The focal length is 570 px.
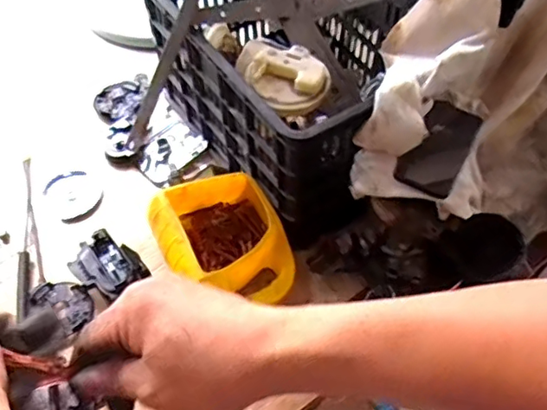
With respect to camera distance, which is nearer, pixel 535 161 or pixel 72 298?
pixel 72 298

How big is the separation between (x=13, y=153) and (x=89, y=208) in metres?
0.213

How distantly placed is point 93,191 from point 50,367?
73.4cm

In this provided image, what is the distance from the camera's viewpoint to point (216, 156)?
1.050 metres

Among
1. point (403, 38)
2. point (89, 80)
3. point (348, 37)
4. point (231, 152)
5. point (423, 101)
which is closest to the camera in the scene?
point (423, 101)

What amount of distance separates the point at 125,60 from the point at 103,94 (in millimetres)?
111

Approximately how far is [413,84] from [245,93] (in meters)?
0.223

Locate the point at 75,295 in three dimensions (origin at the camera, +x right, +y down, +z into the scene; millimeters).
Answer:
(-304, 139, 877)

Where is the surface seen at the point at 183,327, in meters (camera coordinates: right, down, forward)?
(-0.044, 0.060, 0.279)

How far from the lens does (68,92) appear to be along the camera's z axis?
1181mm

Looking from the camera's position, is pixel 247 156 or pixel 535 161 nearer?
pixel 247 156

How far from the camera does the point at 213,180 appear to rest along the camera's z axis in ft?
2.987

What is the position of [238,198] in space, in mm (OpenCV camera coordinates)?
(-58, -11, 943)

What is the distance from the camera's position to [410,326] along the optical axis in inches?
10.71

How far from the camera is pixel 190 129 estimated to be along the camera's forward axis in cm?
109.1

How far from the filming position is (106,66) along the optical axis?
3.993ft

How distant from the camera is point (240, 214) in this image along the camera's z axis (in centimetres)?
94.2

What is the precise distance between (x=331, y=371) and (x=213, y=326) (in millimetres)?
61

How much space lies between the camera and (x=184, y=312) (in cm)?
28.5

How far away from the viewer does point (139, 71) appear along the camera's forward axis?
46.97 inches

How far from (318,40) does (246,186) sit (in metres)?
0.258

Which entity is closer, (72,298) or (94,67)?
(72,298)

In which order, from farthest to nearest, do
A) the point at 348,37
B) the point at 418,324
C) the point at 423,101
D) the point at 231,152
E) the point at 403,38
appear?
the point at 348,37
the point at 231,152
the point at 403,38
the point at 423,101
the point at 418,324
